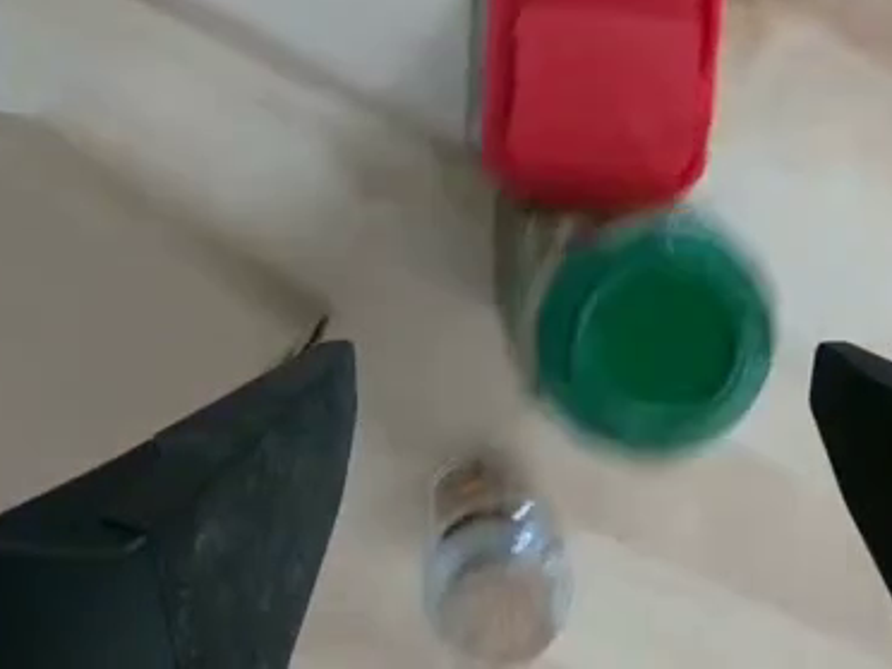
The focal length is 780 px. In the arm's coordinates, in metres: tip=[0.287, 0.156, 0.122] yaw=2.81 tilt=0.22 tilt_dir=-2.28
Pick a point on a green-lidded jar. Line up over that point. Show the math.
Green-lidded jar: pixel (646, 339)
Spot straight below the gripper: (565, 324)
Error right in the image: about 0.015 m
Error up in the image: about -0.003 m
Image right, in the arm's axes = (cos(yaw), sin(yaw)) = (cos(2.81), sin(2.81)) = (-0.946, 0.326)
Image up, in the arm's axes = (-sin(yaw), cos(yaw)) = (-0.326, -0.946)
Move = error right * image right + error up * image up = 0.015 * (-0.946, 0.326) + (-0.003) * (-0.326, -0.946) = (-0.013, 0.008) m
Goal = tip + move = (0.287, 0.156) + (-0.013, 0.008) = (0.274, 0.164) m
Length of the move = sqrt((-0.013)^2 + 0.008^2) = 0.015 m
Lined up before the move (within 0.02 m)? 0.015 < 0.02, so yes
